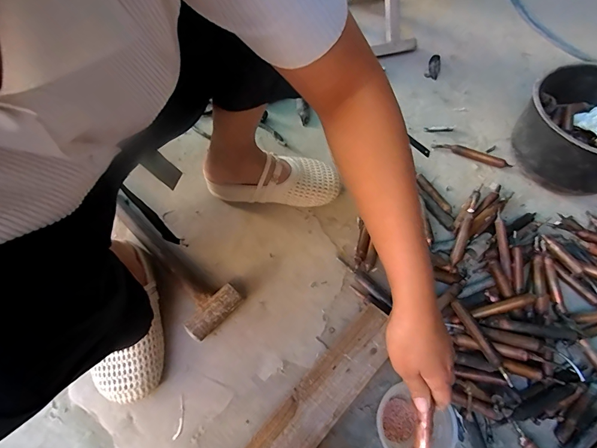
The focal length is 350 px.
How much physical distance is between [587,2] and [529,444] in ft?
3.62

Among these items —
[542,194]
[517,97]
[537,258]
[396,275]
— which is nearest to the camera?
[396,275]

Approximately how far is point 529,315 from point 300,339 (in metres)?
0.37

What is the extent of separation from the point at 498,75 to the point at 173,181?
764 millimetres

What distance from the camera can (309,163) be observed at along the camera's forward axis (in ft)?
2.16

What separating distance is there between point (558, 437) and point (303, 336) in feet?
1.28

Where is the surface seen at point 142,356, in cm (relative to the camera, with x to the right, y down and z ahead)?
(-22.4, 19.2, 52.9)

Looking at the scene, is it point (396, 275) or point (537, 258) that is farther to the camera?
point (537, 258)

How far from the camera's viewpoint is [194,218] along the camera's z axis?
0.67 metres

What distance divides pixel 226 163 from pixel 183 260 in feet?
0.60

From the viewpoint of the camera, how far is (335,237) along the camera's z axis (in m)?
0.64

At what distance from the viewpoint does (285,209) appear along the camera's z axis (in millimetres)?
674

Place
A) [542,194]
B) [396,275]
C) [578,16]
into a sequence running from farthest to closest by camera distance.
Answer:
1. [578,16]
2. [542,194]
3. [396,275]

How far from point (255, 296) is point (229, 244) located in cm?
11.5

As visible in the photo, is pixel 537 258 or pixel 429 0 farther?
pixel 429 0

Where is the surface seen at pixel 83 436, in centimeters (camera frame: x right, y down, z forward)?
(-32.3, 32.2, 55.8)

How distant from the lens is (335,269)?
60.9cm

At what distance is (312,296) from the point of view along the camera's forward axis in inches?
23.08

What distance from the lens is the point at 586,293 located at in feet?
1.80

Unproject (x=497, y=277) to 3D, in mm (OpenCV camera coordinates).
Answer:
(325, 86, 547)

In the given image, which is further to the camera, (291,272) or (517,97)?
(517,97)

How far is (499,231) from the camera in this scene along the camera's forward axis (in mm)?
572

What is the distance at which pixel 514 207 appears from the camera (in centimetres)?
63.8
